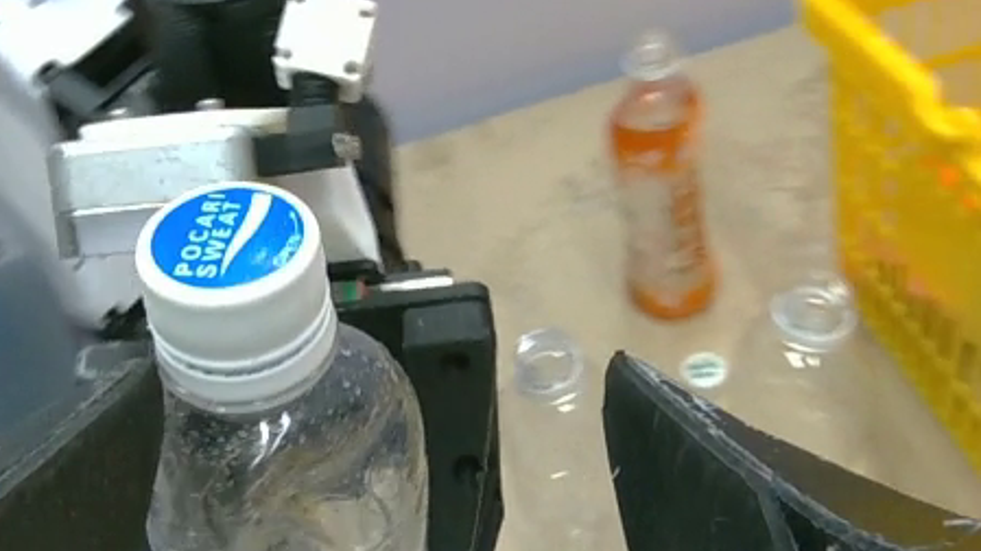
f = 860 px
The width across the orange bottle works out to 4.8 centimetres.
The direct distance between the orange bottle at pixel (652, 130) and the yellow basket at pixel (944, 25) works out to 17.1 centimetres.
